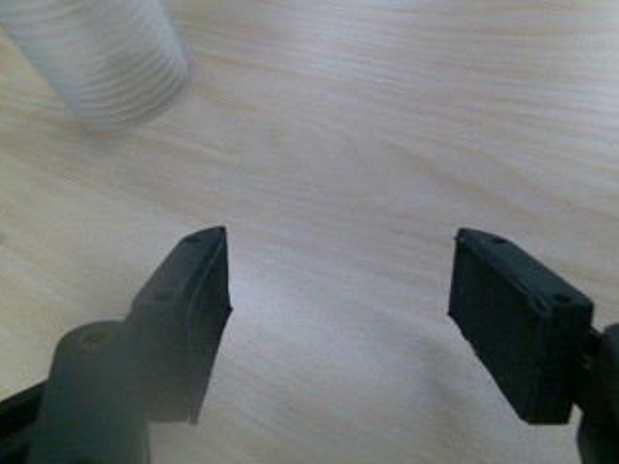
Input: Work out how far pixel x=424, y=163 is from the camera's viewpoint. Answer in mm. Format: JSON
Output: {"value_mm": 170}
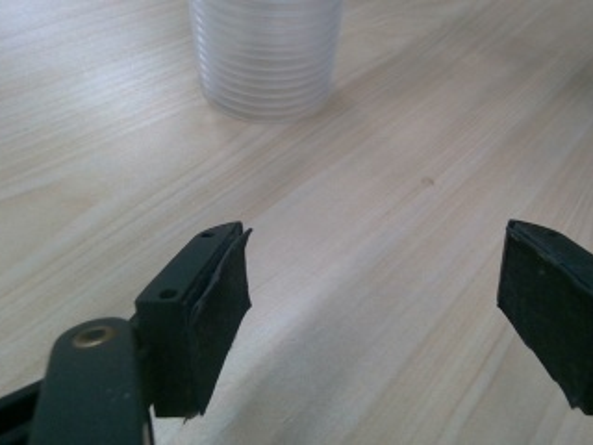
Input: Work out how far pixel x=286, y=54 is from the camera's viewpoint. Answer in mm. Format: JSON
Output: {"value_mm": 176}
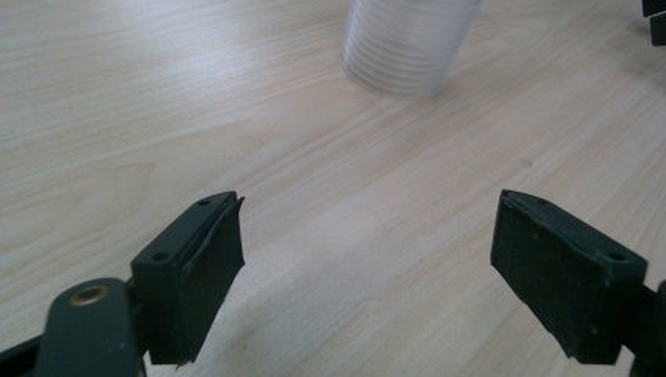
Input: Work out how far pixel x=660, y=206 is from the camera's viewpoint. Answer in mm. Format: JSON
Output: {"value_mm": 190}
